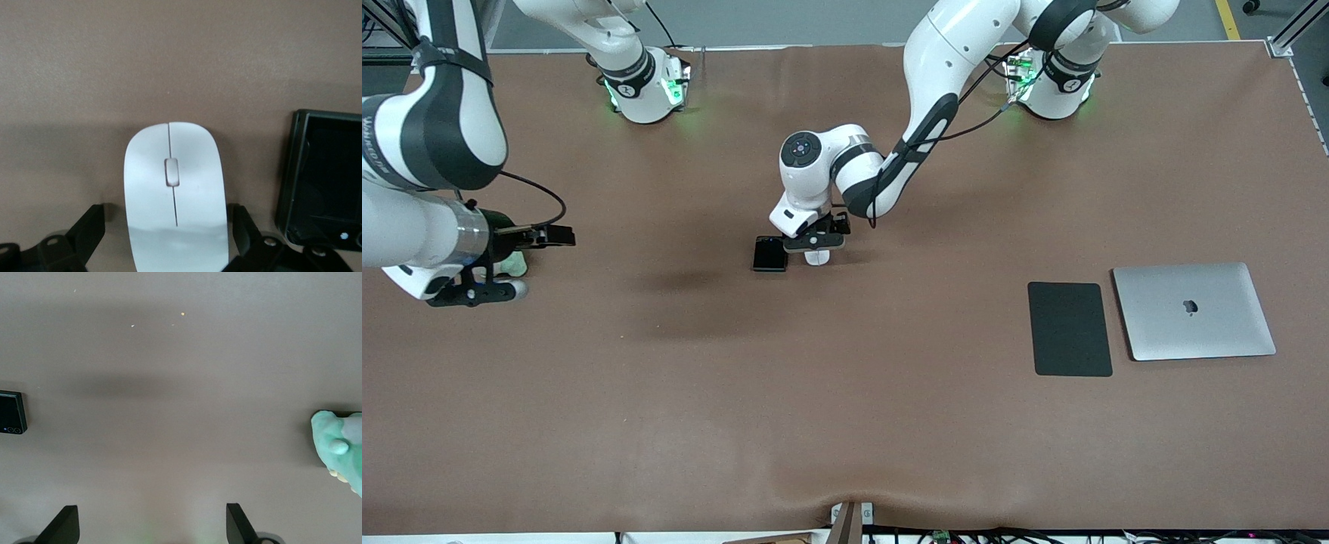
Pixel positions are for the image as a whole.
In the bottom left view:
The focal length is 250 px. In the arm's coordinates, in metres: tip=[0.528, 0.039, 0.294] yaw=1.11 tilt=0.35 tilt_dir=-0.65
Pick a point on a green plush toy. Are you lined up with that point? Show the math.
Green plush toy: pixel (348, 456)
Spot straight below the gripper: (173, 376)
Gap right in the picture ≈ 0.264 m
Gap up in the picture ≈ -0.089 m
Picture right, in the arm's axes = (cos(yaw), sin(yaw)) = (cos(1.11), sin(1.11)) = (0.445, 0.896)
Picture up, in the arm's axes = (-sin(yaw), cos(yaw)) = (-0.896, 0.445)
Move = gap right × picture right + gap up × picture up = 0.264 × (0.445, 0.896) + (-0.089) × (-0.896, 0.445) = (0.197, 0.197) m
New position = tip + move = (0.528, 0.039) + (0.197, 0.197) = (0.725, 0.236) m
Distance to move = √(0.197² + 0.197²) = 0.279 m
Lined up (within 0.02 m)? 0.279 ≥ 0.02, so no
